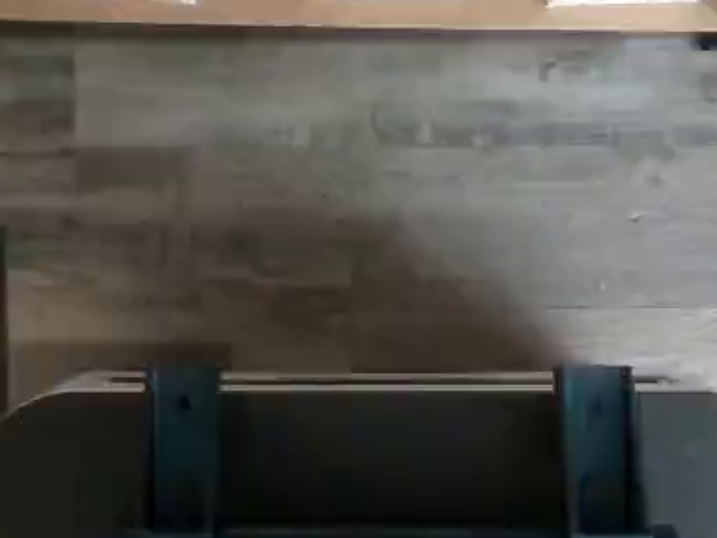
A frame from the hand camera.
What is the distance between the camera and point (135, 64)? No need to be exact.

about 994mm

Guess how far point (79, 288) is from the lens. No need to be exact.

about 1000mm

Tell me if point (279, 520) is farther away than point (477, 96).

no

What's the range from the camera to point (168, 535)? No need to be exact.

about 625mm

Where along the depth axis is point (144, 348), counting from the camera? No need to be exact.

about 1003mm

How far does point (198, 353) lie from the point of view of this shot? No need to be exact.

about 1004mm

